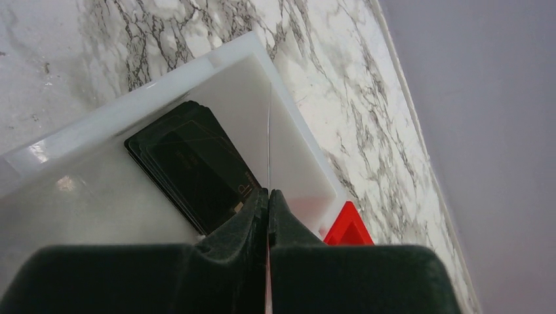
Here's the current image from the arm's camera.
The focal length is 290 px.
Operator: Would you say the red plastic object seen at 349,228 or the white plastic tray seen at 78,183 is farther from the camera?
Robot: the red plastic object
